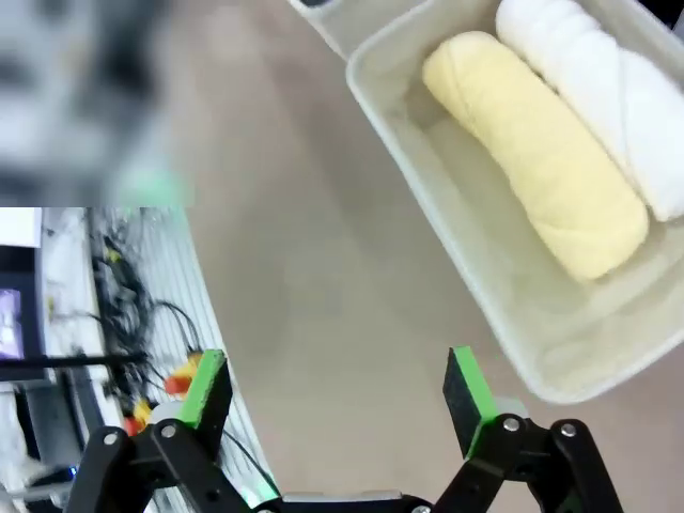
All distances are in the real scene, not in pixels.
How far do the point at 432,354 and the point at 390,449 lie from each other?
106 mm

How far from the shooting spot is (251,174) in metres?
0.481

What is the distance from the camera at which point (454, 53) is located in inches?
10.13

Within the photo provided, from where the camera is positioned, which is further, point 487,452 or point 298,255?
point 298,255

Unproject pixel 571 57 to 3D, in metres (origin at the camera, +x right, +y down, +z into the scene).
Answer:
(0.161, -0.146, 0.210)

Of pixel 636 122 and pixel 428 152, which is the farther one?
pixel 428 152

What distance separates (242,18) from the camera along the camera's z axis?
538 mm

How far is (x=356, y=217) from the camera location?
396mm

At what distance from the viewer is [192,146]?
0.557 meters

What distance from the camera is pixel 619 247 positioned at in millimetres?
207

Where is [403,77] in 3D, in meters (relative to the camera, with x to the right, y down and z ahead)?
(0.052, -0.161, 0.303)

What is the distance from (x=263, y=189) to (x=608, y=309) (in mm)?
398

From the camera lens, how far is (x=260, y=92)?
49.1 cm

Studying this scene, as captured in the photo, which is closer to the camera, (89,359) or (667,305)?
(667,305)

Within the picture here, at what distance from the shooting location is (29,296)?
0.865 meters

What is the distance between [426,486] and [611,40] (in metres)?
0.413

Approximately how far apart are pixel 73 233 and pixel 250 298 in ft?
3.399

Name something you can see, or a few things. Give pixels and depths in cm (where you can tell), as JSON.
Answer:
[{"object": "yellow towel", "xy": [534, 197], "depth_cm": 24.3}, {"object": "white towel", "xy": [625, 102], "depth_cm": 19.2}, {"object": "basket wall", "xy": [438, 214]}]
